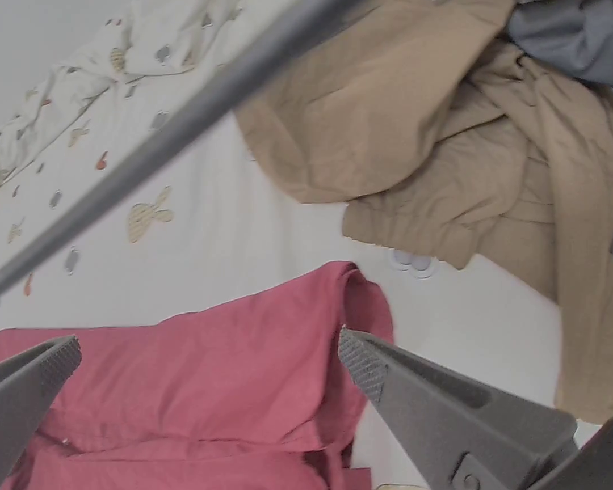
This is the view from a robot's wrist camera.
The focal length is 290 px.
Which one is less deep in the scene, pixel (371, 176) or pixel (361, 450)? Return JSON.
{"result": "pixel (361, 450)"}
How far away does pixel (404, 254) sit from the point where this was shot, in centimetres? Return JSON.
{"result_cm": 27.0}
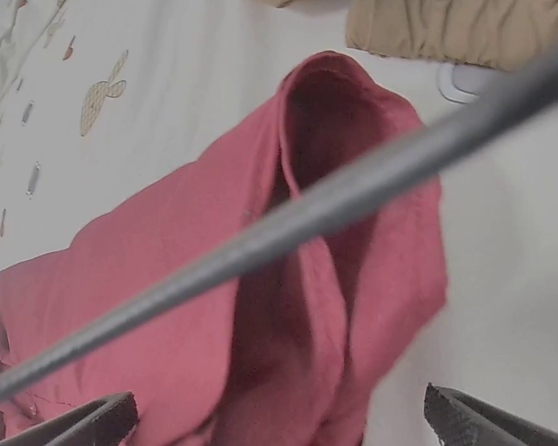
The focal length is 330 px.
How far away does pixel (303, 50) sit from the point where this was shot, in centimetres? Return JSON.
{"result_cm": 15.2}
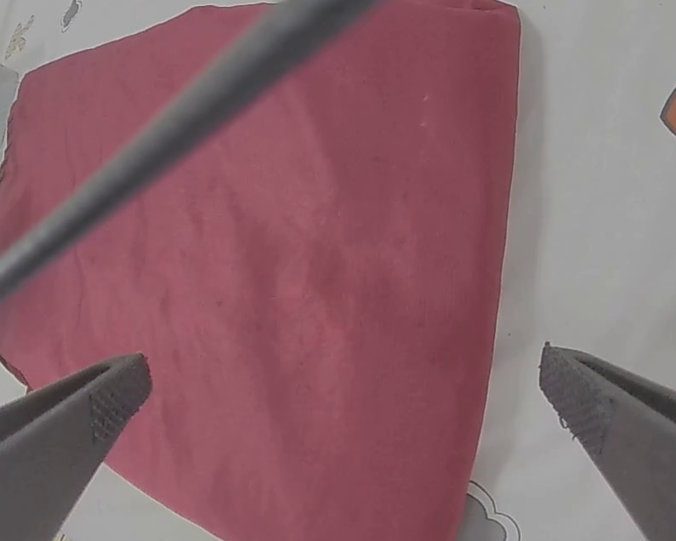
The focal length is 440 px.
How far away does pixel (431, 487) sit from the point where this was shot, in centimetres? Return JSON.
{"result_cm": 15.9}
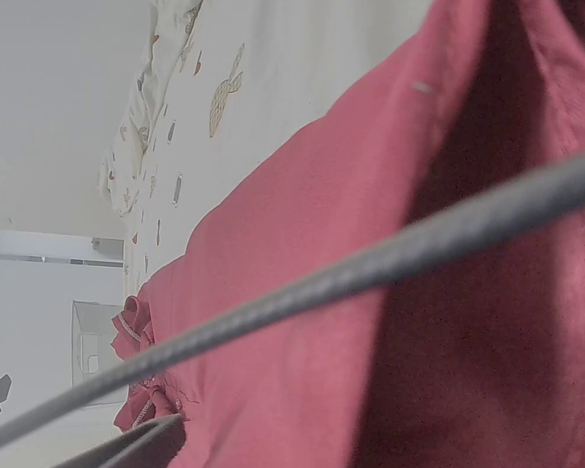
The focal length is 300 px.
How far away does pixel (80, 46) sit from the point where this was shot, in centimetres? Return JSON.
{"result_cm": 94.8}
